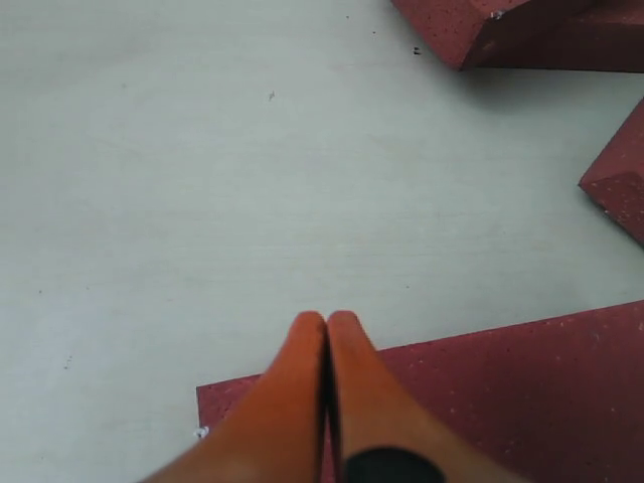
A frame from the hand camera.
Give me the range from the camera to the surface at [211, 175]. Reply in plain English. 30.6 cm.
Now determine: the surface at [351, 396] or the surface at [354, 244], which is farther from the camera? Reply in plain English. the surface at [354, 244]
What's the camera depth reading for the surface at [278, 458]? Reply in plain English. Its depth is about 6.3 cm.
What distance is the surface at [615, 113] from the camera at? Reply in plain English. Around 37.7 cm.
